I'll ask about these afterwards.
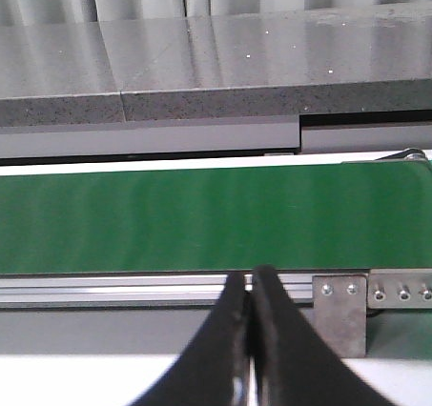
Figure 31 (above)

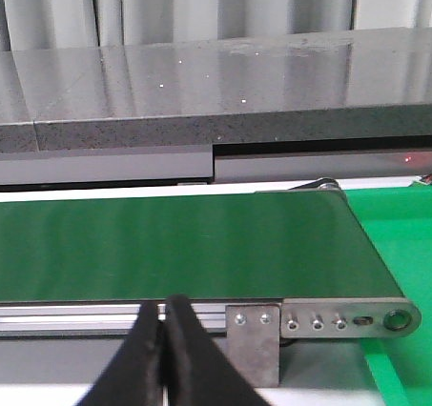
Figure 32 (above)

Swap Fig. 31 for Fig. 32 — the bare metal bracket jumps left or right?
Left
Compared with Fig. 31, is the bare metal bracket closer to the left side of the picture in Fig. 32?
Yes
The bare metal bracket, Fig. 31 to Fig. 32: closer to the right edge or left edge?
Left edge
